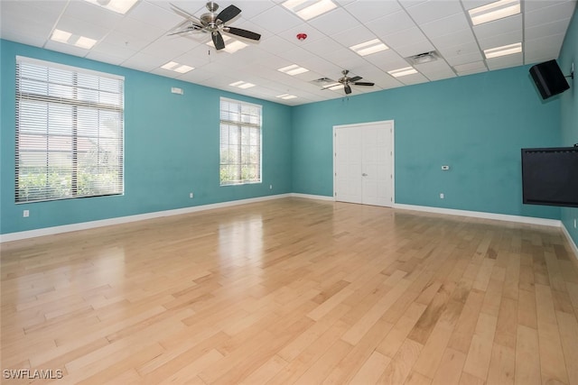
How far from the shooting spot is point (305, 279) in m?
3.09

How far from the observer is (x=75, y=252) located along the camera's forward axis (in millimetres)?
4086

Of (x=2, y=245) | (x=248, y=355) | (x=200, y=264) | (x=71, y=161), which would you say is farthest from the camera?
(x=71, y=161)

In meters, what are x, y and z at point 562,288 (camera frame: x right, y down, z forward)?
(2.82, 0.99, 2.84)

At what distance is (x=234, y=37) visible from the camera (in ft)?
12.6

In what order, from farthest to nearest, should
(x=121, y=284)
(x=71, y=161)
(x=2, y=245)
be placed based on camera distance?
1. (x=71, y=161)
2. (x=2, y=245)
3. (x=121, y=284)

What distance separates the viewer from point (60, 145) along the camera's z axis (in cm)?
519

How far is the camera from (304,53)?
17.2 ft

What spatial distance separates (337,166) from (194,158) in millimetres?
4553

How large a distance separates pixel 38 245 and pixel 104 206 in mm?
1474

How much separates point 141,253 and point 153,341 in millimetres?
2322

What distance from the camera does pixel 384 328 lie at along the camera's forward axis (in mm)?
2148

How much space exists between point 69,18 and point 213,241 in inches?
153

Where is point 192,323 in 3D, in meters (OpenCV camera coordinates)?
(-0.78, 1.06, 2.23)

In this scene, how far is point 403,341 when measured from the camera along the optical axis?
1.99 metres

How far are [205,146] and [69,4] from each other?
420 centimetres

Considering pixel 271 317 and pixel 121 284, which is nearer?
pixel 271 317

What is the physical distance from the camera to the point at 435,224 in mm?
5832

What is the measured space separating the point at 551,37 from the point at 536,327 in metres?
4.97

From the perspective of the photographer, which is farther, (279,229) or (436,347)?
(279,229)

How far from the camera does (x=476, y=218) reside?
6.39m

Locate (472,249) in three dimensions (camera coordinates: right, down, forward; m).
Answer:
(2.78, 0.86, 4.16)

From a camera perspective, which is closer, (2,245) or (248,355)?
(248,355)
